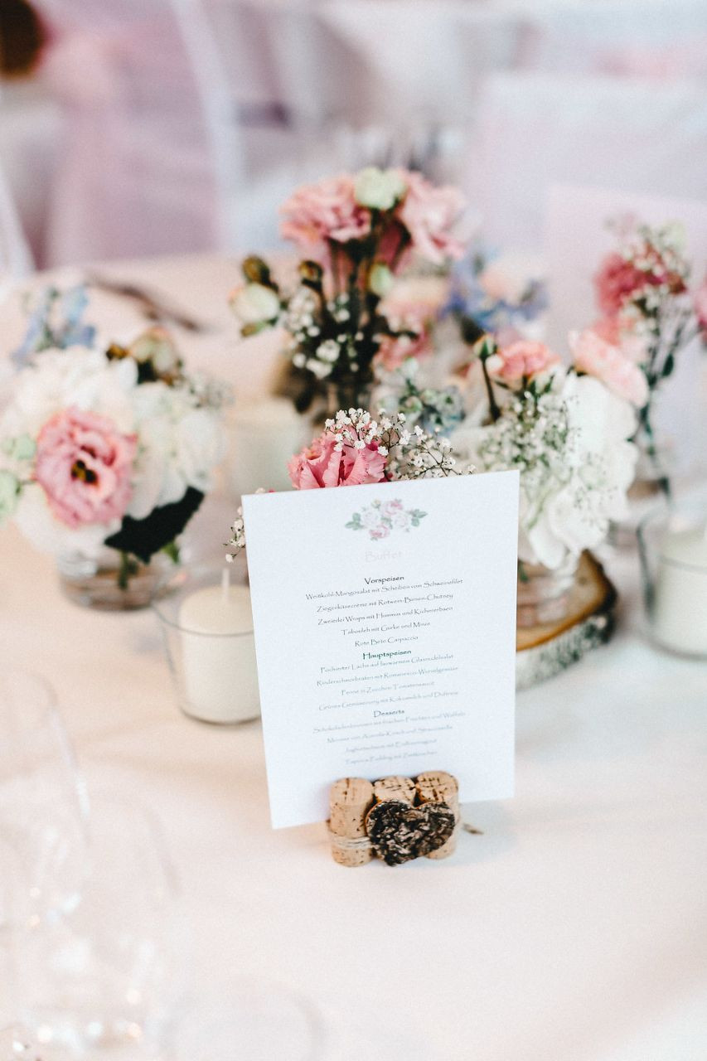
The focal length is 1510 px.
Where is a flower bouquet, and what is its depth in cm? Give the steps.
Location: (554, 462)
Endpoints: (544, 345), (565, 612)
Apparent span = √((565 - 544)² + (612 - 345)²) = 268 px
Real span ≈ 15.9 cm
Depth = focal length × real span / apparent span = 1510 × 15.9 / 268 = 89.6 cm
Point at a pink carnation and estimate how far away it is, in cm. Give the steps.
Location: (84, 467)
Endpoints: (70, 408), (98, 522)
Apparent span = √((98 - 70)² + (522 - 408)²) = 117 px
Real span ≈ 7.2 cm
Depth = focal length × real span / apparent span = 1510 × 7.2 / 117 = 92.9 cm
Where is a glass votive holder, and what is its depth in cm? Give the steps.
Location: (211, 642)
Endpoints: (199, 565), (224, 723)
Apparent span = √((224 - 199)² + (723 - 565)²) = 160 px
Real span ≈ 9.6 cm
Depth = focal length × real span / apparent span = 1510 × 9.6 / 160 = 90.6 cm
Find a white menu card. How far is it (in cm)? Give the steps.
Location: (386, 635)
Endpoints: (322, 819), (409, 482)
Apparent span = √((409 - 322)² + (819 - 482)²) = 348 px
Real span ≈ 18.1 cm
Depth = focal length × real span / apparent span = 1510 × 18.1 / 348 = 78.5 cm
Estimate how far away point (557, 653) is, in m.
0.96
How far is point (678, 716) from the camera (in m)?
0.93
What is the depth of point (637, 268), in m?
1.09
